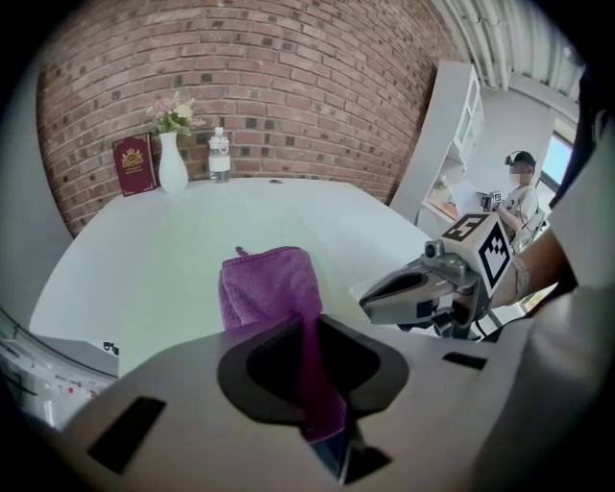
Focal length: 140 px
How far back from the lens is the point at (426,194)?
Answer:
33.9 inches.
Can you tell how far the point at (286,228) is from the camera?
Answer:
13.6 inches.
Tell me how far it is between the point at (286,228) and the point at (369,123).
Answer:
33.1 inches.
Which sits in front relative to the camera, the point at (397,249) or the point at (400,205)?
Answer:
The point at (397,249).
